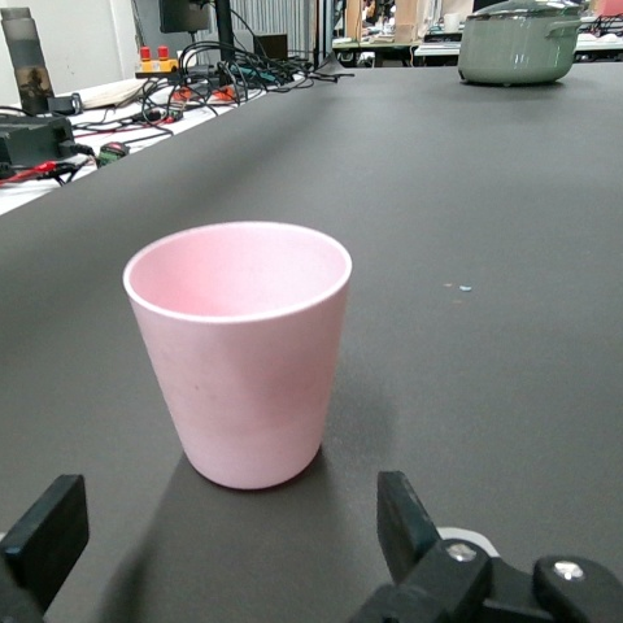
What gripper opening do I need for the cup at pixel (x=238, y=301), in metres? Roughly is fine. 0.06
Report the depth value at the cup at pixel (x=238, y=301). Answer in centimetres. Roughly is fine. 21
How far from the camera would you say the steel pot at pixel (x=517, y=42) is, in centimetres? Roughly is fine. 105
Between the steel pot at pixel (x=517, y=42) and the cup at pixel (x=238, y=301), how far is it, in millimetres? 1157
